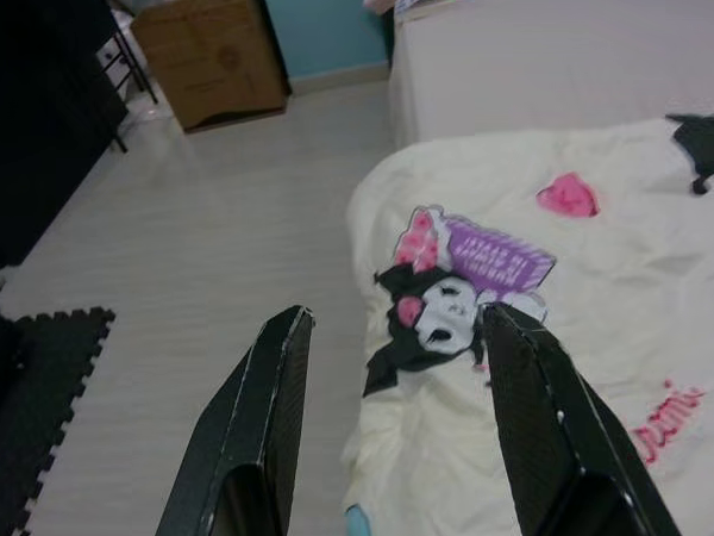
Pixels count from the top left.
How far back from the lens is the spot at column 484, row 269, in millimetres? 517
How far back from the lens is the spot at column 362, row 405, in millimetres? 541
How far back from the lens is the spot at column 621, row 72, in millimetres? 785
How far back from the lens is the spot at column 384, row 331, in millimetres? 560
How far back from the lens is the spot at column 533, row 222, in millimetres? 544
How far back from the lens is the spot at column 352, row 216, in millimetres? 695
